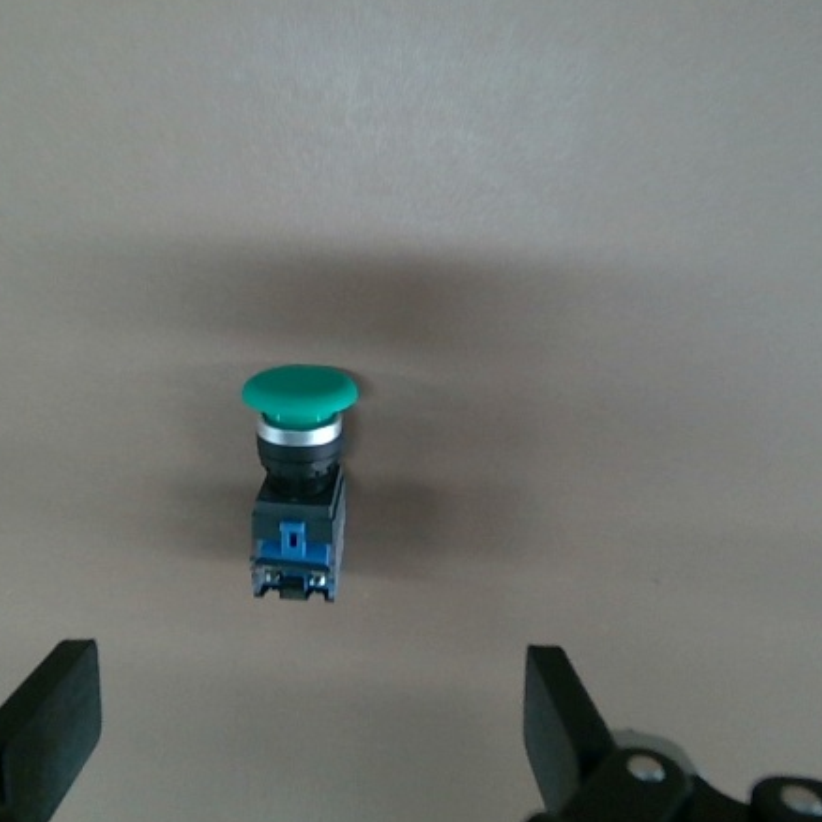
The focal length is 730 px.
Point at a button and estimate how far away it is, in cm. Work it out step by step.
Pixel: (299, 490)
Endpoints: (288, 597), (302, 367)
Size in the image = sqrt((302 - 288)^2 + (597 - 367)^2) = 230 px
Physical size: about 8.2 cm
Depth = focal length * physical size / size in the image = 730 * 8.2 / 230 = 26.0 cm
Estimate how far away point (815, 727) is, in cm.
29.6
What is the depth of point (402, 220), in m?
0.252
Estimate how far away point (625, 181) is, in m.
0.243
